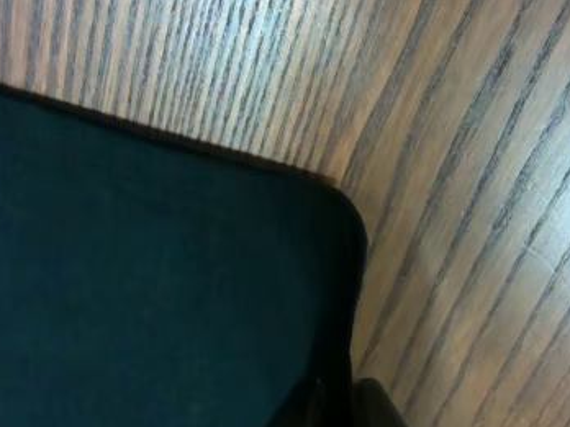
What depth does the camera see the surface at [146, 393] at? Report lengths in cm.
19
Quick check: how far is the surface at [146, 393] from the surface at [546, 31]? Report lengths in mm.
165
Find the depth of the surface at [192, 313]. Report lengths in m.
0.17
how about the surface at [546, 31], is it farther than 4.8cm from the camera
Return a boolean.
True
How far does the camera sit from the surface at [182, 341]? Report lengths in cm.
17
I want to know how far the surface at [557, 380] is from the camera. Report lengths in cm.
16
